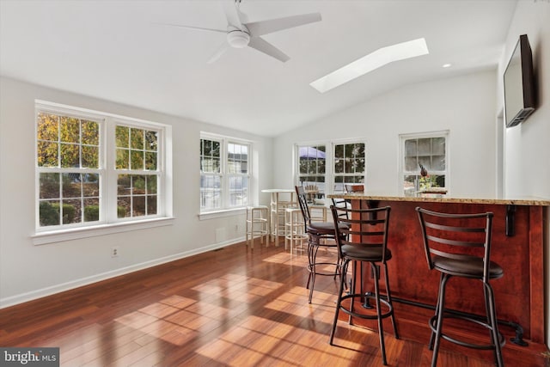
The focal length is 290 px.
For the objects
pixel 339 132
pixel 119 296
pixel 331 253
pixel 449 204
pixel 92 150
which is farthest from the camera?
pixel 339 132

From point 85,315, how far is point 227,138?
3.77 meters

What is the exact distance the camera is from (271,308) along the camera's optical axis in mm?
2844

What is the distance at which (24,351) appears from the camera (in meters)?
2.12

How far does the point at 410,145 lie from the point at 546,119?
326cm

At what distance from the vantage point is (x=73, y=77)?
305 centimetres

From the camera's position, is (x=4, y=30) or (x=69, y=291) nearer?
(x=4, y=30)

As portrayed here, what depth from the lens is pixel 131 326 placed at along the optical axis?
8.17 ft

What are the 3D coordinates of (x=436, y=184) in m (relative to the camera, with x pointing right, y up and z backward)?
(2.76, -0.01, -4.87)

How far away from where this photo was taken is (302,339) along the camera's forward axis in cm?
228

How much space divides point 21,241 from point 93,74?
190 cm

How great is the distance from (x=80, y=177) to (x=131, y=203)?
0.75m

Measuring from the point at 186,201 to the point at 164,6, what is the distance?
298cm

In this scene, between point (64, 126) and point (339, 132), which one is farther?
point (339, 132)

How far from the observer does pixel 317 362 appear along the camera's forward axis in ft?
6.53

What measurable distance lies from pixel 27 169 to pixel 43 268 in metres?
1.07

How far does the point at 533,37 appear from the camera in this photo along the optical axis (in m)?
2.31

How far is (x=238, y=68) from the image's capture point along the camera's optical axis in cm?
360

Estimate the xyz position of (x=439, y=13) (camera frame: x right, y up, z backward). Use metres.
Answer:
(1.72, 1.78, -2.98)

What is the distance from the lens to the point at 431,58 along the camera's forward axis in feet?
13.1

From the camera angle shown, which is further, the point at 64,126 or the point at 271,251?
the point at 271,251

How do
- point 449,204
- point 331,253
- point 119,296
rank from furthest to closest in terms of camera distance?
1. point 331,253
2. point 119,296
3. point 449,204

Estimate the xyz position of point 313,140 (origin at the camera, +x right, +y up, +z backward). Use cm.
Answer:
(82, 92, -611)
